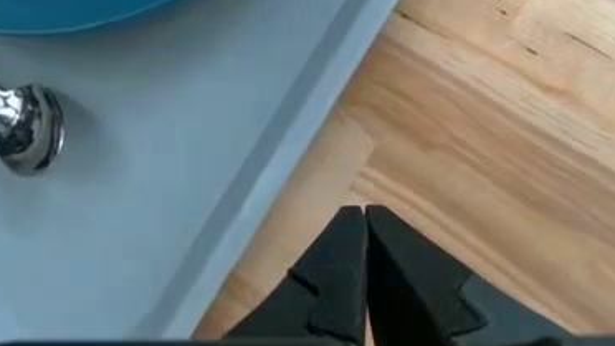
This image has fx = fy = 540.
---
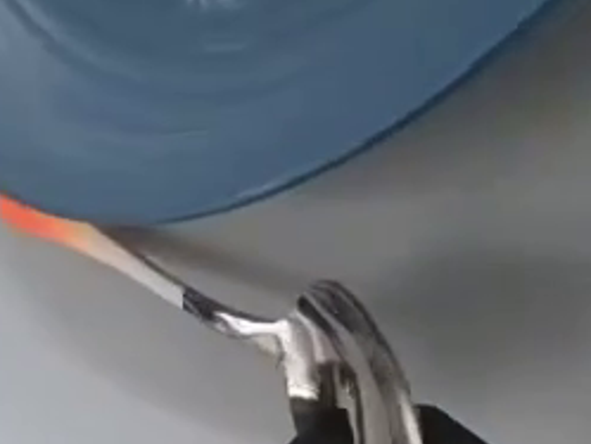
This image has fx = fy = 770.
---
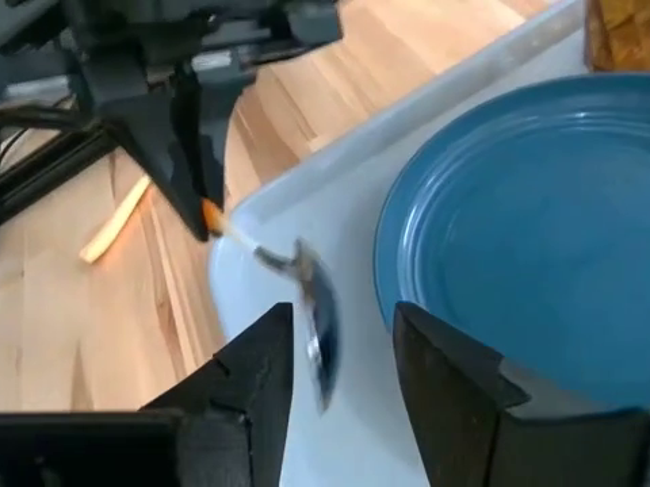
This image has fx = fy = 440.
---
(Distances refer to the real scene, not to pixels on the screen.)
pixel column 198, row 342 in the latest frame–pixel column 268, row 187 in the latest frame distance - 5.6 inches
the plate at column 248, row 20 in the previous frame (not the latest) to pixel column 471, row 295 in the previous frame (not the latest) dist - 2.5 inches
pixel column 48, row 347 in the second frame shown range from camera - 8.2 inches
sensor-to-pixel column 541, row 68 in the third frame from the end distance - 8.1 inches
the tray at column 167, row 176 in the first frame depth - 8.9 inches
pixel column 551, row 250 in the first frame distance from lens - 7.9 inches
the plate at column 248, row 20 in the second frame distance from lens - 5.7 inches
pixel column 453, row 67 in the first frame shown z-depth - 8.3 inches
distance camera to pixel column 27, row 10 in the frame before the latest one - 7.0 inches
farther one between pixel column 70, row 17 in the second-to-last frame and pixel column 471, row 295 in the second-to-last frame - Pixel column 70, row 17 in the second-to-last frame
